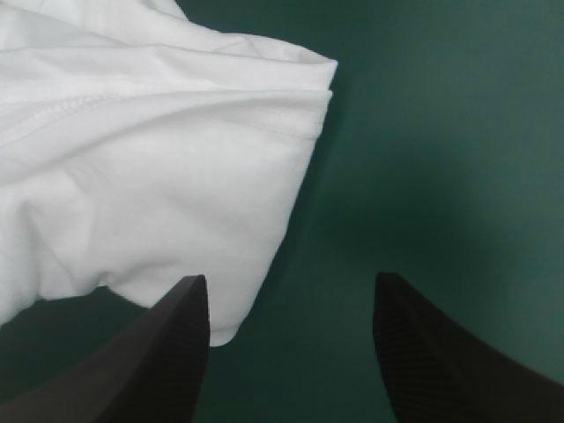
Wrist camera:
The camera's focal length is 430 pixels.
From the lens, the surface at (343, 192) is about 0.192 m away.
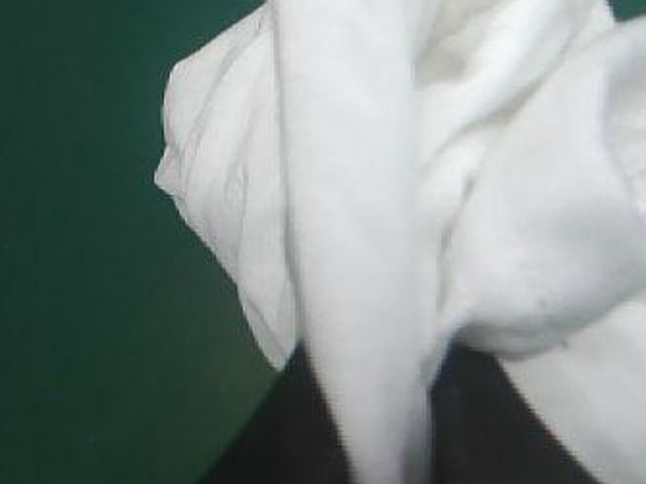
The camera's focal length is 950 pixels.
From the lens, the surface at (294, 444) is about 0.089 m away.
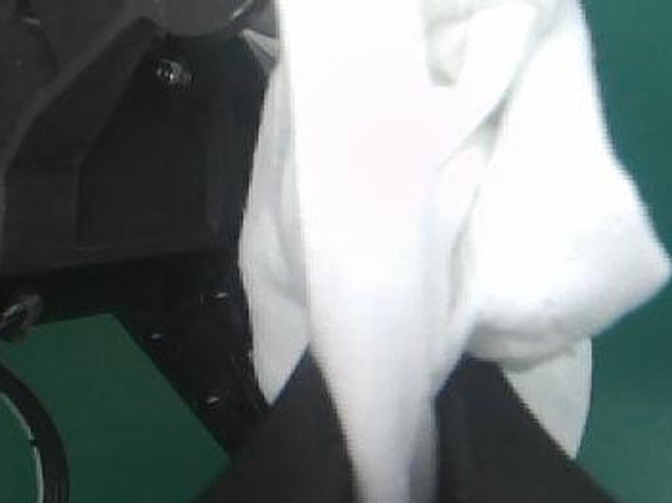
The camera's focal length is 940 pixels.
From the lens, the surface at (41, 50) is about 0.177 m away.
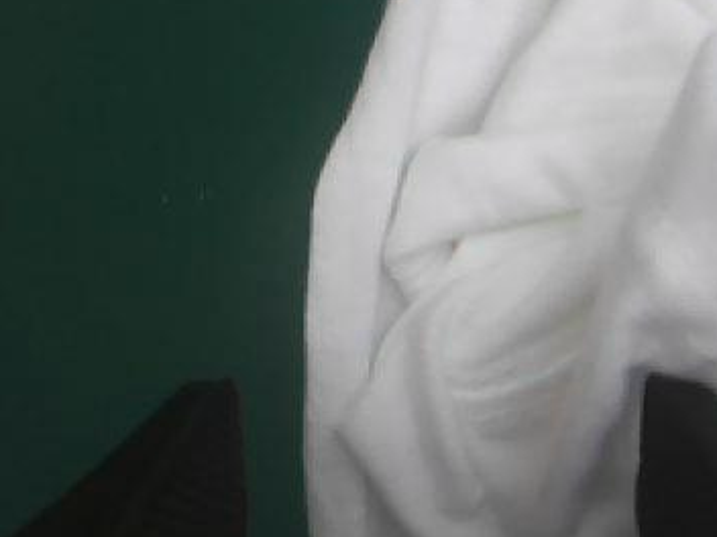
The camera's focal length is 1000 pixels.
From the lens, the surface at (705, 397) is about 0.109 m away.
